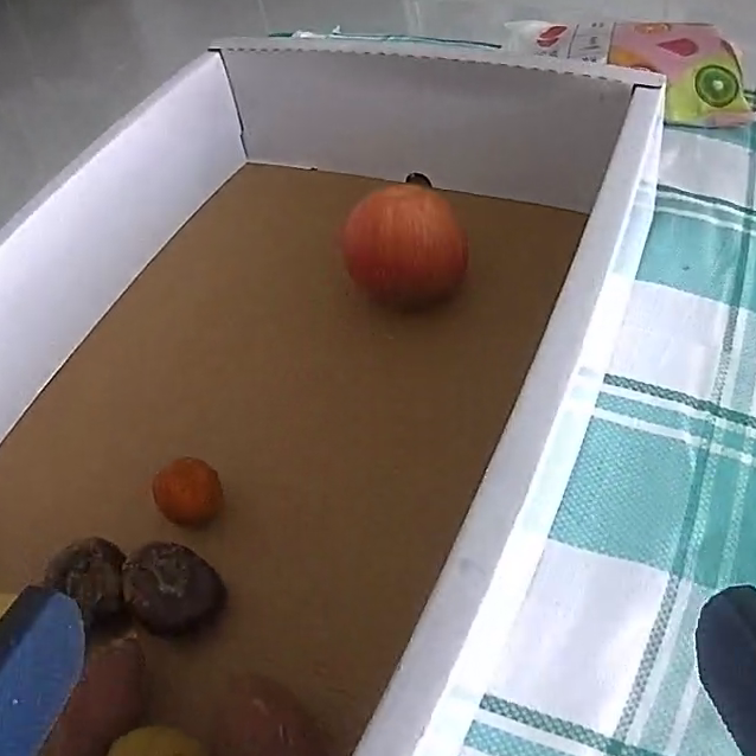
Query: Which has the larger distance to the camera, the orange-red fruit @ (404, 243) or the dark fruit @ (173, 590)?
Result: orange-red fruit
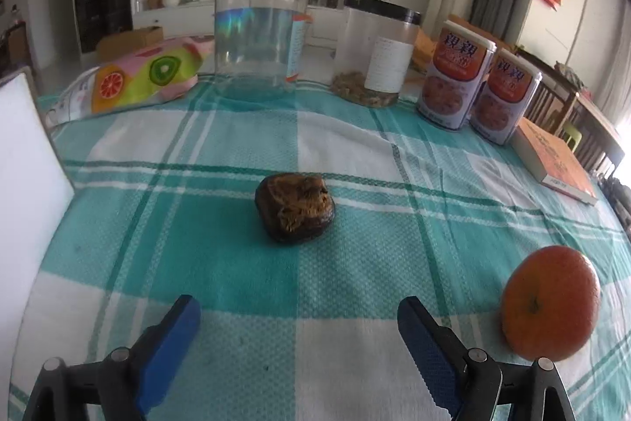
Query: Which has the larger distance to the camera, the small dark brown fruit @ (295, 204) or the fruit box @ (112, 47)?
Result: fruit box
